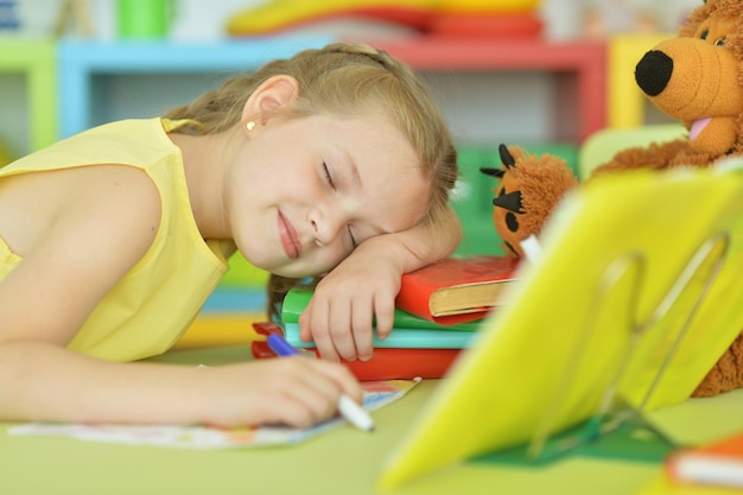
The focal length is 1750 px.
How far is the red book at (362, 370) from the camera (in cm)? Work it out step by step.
Opposite edges: (252, 342), (448, 370)
Physical size ≈ 15.0 cm
Size in pixels = √((448 - 252)² + (370 - 342)²) = 198 px
Distance from the camera = focal length · physical size / size in pixels = 1750 · 15.0 / 198 = 132.6 cm
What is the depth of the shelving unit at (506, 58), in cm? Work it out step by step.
Opposite edges: (376, 45), (607, 51)
Physical size ≈ 35.6 cm
Size in pixels = √((607 - 376)² + (51 - 45)²) = 231 px
Distance from the camera = focal length · physical size / size in pixels = 1750 · 35.6 / 231 = 269.7 cm
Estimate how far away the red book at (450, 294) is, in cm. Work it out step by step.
Opposite edges: (398, 294), (505, 287)
Physical size ≈ 8.1 cm
Size in pixels = √((505 - 398)² + (294 - 287)²) = 107 px
Distance from the camera = focal length · physical size / size in pixels = 1750 · 8.1 / 107 = 132.5 cm
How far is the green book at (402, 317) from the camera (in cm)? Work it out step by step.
Opposite edges: (281, 311), (481, 320)
Physical size ≈ 15.5 cm
Size in pixels = √((481 - 281)² + (320 - 311)²) = 200 px
Distance from the camera = focal length · physical size / size in pixels = 1750 · 15.5 / 200 = 135.6 cm
